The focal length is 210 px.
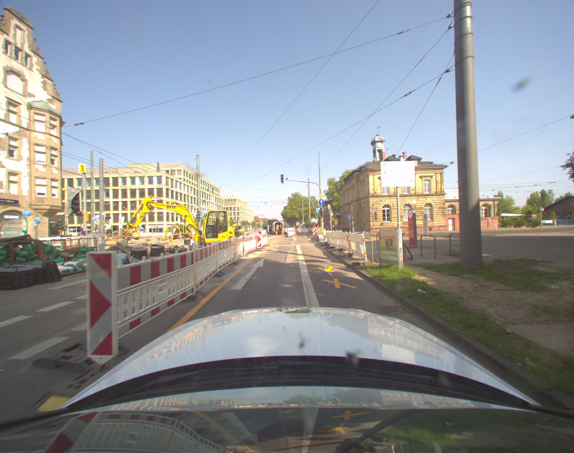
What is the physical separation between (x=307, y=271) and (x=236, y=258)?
348 cm

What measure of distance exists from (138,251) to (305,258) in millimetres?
8005

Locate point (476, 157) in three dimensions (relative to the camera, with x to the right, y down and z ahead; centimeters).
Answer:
(498, -181, 579)

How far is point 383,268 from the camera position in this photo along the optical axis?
243 inches

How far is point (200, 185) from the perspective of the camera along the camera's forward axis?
20.8 meters

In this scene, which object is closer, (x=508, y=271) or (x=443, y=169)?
(x=508, y=271)

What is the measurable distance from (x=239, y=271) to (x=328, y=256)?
4601 millimetres

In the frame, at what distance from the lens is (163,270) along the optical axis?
3568 millimetres

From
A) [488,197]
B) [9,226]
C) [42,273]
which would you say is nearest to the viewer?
[42,273]

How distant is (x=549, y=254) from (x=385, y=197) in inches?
1096

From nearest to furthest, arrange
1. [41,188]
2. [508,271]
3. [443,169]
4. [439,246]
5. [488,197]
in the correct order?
1. [508,271]
2. [439,246]
3. [41,188]
4. [443,169]
5. [488,197]

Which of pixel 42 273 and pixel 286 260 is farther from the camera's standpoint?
pixel 286 260

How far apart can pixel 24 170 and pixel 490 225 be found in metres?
61.7

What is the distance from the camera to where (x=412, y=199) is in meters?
34.2

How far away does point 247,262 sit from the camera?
9.01 metres

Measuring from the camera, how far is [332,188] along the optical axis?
74.6 metres

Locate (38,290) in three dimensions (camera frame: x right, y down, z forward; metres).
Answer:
(-6.10, 1.56, 5.18)

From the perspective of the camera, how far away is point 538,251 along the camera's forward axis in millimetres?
8428

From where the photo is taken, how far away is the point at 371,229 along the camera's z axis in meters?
34.2

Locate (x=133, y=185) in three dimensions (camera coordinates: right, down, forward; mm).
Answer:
(-48899, -12244, 66505)

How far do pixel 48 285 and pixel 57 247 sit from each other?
3.67 metres

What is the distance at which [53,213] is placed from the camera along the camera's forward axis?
82.8 ft
